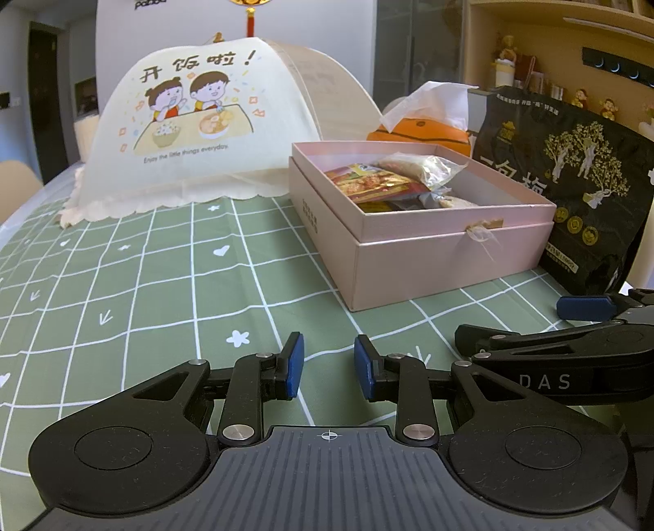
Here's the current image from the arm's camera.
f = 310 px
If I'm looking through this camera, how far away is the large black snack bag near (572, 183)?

Approx. 20.7 centimeters

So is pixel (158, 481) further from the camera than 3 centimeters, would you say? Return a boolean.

True

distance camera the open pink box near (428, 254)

Approx. 18.7 centimeters

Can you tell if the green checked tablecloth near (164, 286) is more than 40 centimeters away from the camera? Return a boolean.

False

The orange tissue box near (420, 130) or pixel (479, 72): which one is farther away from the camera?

Pixel (479, 72)

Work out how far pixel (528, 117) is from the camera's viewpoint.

Approx. 24.0 centimeters

